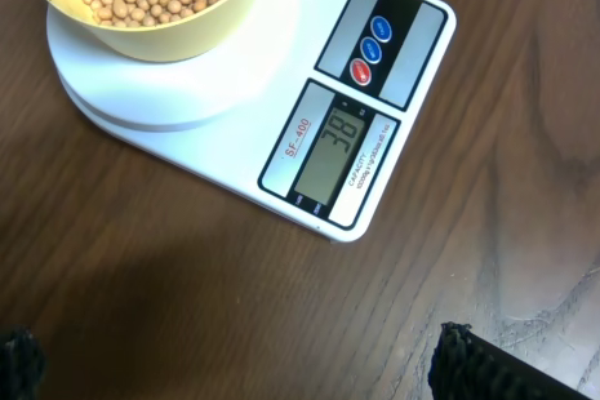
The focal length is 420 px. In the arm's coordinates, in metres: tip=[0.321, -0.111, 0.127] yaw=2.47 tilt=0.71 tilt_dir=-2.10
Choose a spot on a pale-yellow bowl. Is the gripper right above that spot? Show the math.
Pale-yellow bowl: pixel (181, 39)
Where the gripper would land: (267, 330)
Error right in the picture: about -0.034 m
Error up in the picture: about 0.128 m
Picture right, in the arm's axes = (cos(yaw), sin(yaw)) = (cos(2.47), sin(2.47)) = (-0.783, 0.622)
Picture up, in the arm's axes = (-sin(yaw), cos(yaw)) = (-0.622, -0.783)
Move = error right * picture right + error up * picture up = -0.034 * (-0.783, 0.622) + 0.128 * (-0.622, -0.783) = (-0.053, -0.121) m
Goal = tip + move = (0.321, -0.111) + (-0.053, -0.121) = (0.268, -0.232) m
Distance to move = sqrt((-0.053)^2 + (-0.121)^2) = 0.132 m
Lined up (within 0.02 m)? 0.132 >= 0.02, so no
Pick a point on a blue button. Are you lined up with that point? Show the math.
Blue button: pixel (382, 30)
Where the gripper would land: (267, 330)
Error right in the picture: about 0.068 m
Error up in the picture: about 0.162 m
Picture right, in the arm's axes = (cos(yaw), sin(yaw)) = (cos(2.47), sin(2.47)) = (-0.783, 0.622)
Picture up, in the arm's axes = (-sin(yaw), cos(yaw)) = (-0.622, -0.783)
Move = error right * picture right + error up * picture up = 0.068 * (-0.783, 0.622) + 0.162 * (-0.622, -0.783) = (-0.154, -0.085) m
Goal = tip + move = (0.321, -0.111) + (-0.154, -0.085) = (0.167, -0.196) m
Distance to move = sqrt((-0.154)^2 + (-0.085)^2) = 0.176 m
Lined up (within 0.02 m)? 0.176 >= 0.02, so no
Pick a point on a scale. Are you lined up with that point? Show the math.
Scale: pixel (279, 115)
Where the gripper would land: (267, 330)
Error right in the picture: about 0.008 m
Error up in the picture: about 0.111 m
Picture right, in the arm's axes = (cos(yaw), sin(yaw)) = (cos(2.47), sin(2.47)) = (-0.783, 0.622)
Picture up, in the arm's axes = (-sin(yaw), cos(yaw)) = (-0.622, -0.783)
Move = error right * picture right + error up * picture up = 0.008 * (-0.783, 0.622) + 0.111 * (-0.622, -0.783) = (-0.075, -0.082) m
Goal = tip + move = (0.321, -0.111) + (-0.075, -0.082) = (0.246, -0.193) m
Distance to move = sqrt((-0.075)^2 + (-0.082)^2) = 0.111 m
Lined up (within 0.02 m)? 0.111 >= 0.02, so no
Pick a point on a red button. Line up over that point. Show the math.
Red button: pixel (359, 69)
Where the gripper would land: (267, 330)
Error right in the picture: about 0.053 m
Error up in the picture: about 0.139 m
Picture right, in the arm's axes = (cos(yaw), sin(yaw)) = (cos(2.47), sin(2.47)) = (-0.783, 0.622)
Picture up, in the arm's axes = (-sin(yaw), cos(yaw)) = (-0.622, -0.783)
Move = error right * picture right + error up * picture up = 0.053 * (-0.783, 0.622) + 0.139 * (-0.622, -0.783) = (-0.128, -0.076) m
Goal = tip + move = (0.321, -0.111) + (-0.128, -0.076) = (0.193, -0.187) m
Distance to move = sqrt((-0.128)^2 + (-0.076)^2) = 0.149 m
Lined up already (within 0.02 m)? 0.149 >= 0.02, so no
